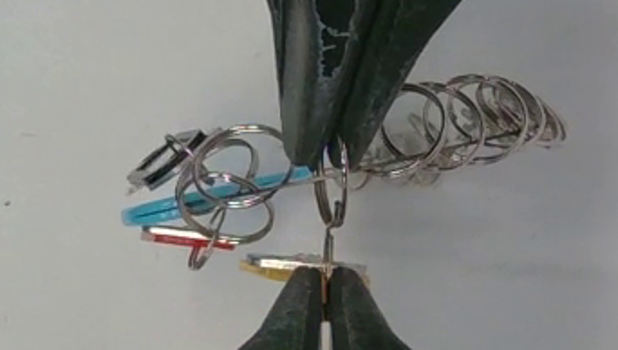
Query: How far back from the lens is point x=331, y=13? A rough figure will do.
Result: 12 cm
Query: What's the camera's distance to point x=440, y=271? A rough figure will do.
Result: 34 cm
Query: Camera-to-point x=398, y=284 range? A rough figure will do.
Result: 33 cm
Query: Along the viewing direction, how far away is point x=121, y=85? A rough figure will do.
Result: 29 cm
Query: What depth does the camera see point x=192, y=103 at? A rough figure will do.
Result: 30 cm
